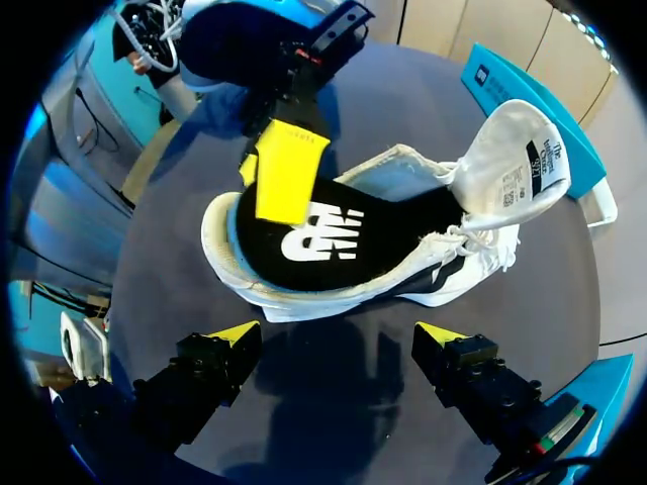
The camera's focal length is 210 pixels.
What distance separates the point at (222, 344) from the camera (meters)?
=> 0.065 m
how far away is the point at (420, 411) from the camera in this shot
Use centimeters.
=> 15.5 cm
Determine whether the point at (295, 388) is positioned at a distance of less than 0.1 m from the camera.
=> no
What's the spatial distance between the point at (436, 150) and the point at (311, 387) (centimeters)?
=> 33.4 cm
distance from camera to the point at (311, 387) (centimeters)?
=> 16.5 cm
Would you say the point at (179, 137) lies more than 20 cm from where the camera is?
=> yes
